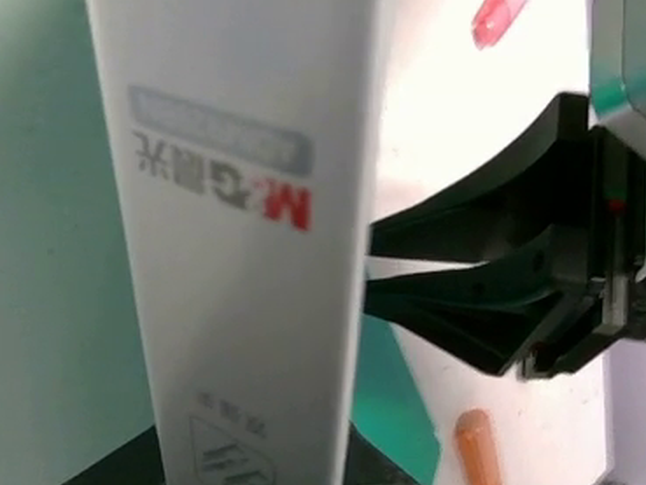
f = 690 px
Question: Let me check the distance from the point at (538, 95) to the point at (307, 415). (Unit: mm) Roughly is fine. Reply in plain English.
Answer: Roughly 537 mm in a straight line.

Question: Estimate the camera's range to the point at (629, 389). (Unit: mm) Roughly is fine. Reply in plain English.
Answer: Its depth is about 709 mm.

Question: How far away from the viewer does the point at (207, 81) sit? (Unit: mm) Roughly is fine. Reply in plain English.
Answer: About 48 mm from the camera.

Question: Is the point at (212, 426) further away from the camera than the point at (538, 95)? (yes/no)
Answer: No

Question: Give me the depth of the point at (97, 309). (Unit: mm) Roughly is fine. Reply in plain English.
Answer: The point at (97, 309) sits about 207 mm away.

